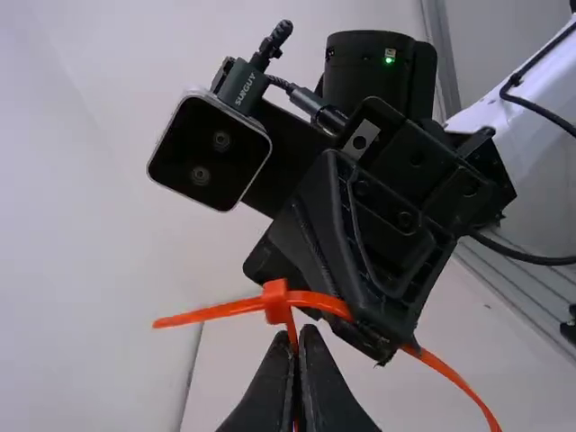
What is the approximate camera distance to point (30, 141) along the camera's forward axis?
59.7 cm

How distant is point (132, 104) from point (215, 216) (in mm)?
322

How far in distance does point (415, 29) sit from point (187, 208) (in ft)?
2.242

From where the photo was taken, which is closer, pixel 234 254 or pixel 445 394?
pixel 445 394

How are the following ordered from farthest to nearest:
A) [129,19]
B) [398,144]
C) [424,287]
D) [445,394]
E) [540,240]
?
[540,240]
[129,19]
[445,394]
[398,144]
[424,287]

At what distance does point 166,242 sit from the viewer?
92.0cm

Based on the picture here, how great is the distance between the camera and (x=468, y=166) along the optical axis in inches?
5.76

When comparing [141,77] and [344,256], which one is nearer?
[344,256]

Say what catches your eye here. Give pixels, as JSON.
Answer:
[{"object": "cable tie", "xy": [287, 306]}]

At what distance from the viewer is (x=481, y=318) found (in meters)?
0.660

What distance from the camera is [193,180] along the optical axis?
5.92 inches

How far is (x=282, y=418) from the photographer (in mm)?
55

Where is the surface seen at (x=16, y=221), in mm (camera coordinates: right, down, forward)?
(-407, 4, 507)

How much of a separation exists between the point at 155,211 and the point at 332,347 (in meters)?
0.542

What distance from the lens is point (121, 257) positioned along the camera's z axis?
72.9 centimetres

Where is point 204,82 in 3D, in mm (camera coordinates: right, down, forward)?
(-205, -308, 786)

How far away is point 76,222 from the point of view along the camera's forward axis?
24.82 inches

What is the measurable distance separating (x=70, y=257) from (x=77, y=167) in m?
0.211
